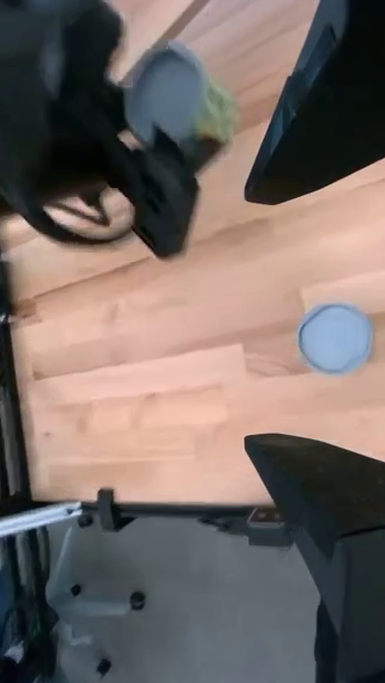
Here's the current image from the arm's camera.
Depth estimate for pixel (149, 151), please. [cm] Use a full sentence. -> Measured from the camera, pixel (149, 151) is 21.0cm away.
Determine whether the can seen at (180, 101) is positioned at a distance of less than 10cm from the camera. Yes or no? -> No
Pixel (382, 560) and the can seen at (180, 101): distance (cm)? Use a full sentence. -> The actual distance between pixel (382, 560) and the can seen at (180, 101) is close to 28.3cm.
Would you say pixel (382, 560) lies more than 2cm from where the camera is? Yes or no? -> Yes
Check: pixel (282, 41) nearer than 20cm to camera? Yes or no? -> No
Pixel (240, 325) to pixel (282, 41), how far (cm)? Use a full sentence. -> The straight-line distance between pixel (240, 325) and pixel (282, 41) is 33.0cm.
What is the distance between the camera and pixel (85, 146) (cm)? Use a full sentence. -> Along the camera's viewing axis, pixel (85, 146) is 22.5cm out.
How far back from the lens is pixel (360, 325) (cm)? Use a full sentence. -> Relative to the camera, pixel (360, 325) sits at a depth of 32.4cm.
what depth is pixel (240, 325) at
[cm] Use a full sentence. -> Seen from the camera, pixel (240, 325) lies at a depth of 45.5cm.
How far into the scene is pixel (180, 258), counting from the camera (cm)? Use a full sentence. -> The distance between the camera and pixel (180, 258) comes out to 49.5cm.
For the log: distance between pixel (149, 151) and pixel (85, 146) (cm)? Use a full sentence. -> The distance of pixel (149, 151) from pixel (85, 146) is about 4.4cm.
